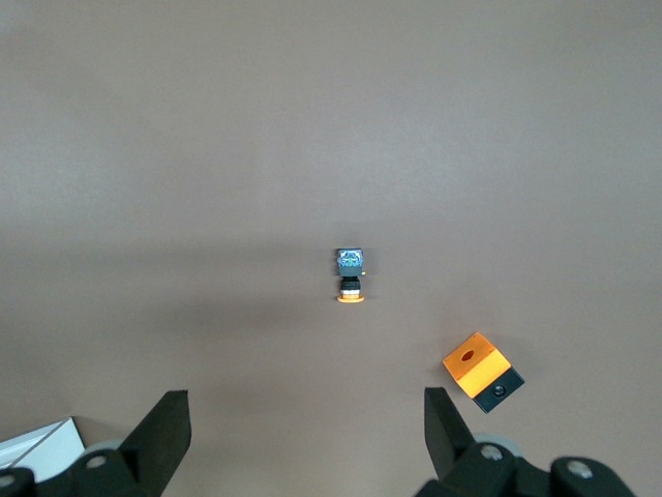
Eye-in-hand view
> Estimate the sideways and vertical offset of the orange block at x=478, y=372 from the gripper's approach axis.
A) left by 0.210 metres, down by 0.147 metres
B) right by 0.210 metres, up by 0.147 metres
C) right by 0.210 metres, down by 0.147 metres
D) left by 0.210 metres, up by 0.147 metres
C)
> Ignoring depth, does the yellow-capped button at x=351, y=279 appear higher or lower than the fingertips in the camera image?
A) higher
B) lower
A)
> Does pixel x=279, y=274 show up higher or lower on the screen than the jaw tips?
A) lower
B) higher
B)
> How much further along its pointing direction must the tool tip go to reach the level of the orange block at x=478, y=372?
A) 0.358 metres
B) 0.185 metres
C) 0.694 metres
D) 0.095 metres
A)
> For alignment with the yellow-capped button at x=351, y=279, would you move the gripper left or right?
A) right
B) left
A)
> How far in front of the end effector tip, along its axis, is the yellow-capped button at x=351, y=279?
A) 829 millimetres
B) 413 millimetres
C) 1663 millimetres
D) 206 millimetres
B)
